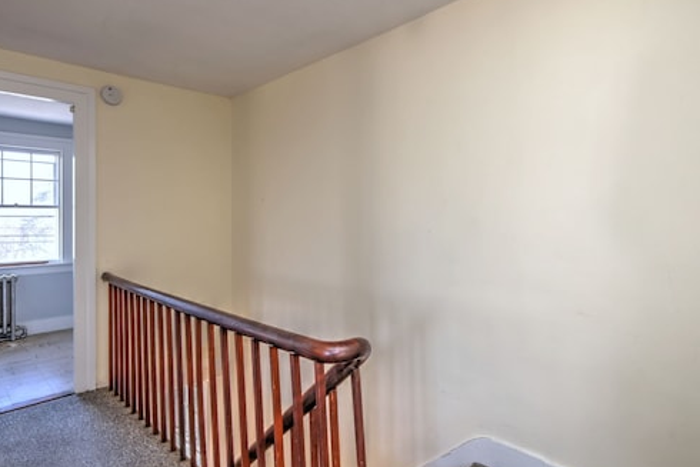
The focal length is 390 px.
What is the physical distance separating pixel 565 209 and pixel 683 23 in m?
0.69

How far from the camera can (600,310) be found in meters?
1.50

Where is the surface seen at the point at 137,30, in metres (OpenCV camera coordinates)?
(-1.15, -1.10, 2.03)

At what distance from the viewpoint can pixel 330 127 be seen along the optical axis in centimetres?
245

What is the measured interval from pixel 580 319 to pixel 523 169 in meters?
0.62

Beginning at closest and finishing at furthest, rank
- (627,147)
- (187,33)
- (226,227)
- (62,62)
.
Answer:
1. (627,147)
2. (187,33)
3. (62,62)
4. (226,227)

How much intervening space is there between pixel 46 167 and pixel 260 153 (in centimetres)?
293

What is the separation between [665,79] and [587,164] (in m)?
0.34

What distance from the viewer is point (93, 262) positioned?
8.57 ft

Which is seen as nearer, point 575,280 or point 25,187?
point 575,280

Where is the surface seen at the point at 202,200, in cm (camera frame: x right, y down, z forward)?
(-123, -28, 319)

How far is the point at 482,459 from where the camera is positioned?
179 cm

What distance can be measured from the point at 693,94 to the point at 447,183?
2.95 ft

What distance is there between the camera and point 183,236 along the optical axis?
10.1 ft

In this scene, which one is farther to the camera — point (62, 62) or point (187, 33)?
point (62, 62)

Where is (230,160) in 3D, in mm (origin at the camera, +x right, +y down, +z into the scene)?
(-1036, -634, 3336)

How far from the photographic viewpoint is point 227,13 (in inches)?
74.0

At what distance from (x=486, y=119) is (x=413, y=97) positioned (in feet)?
1.38

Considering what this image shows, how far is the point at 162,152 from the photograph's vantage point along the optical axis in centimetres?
293

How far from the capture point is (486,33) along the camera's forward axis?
174 centimetres

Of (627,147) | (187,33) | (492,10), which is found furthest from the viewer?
(187,33)

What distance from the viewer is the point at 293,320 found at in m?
2.77

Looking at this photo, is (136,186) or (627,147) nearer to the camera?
(627,147)
